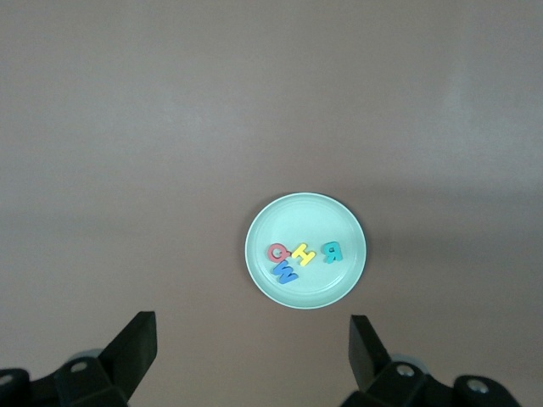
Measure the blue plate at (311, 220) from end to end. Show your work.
Actual size ≈ 20.0 cm
Endpoints: (245, 250), (366, 250)
Apparent size = 366 - 245 = 121 px
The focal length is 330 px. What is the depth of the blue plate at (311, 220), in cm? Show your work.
Distance from the camera = focal length · actual size / apparent size = 330 · 20.0 / 121 = 54.5 cm
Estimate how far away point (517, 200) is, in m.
0.541
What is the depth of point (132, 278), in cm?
59.3
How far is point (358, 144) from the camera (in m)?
0.539
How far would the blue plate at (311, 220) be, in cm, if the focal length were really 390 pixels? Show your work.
Distance from the camera = focal length · actual size / apparent size = 390 · 20.0 / 121 = 64.5 cm
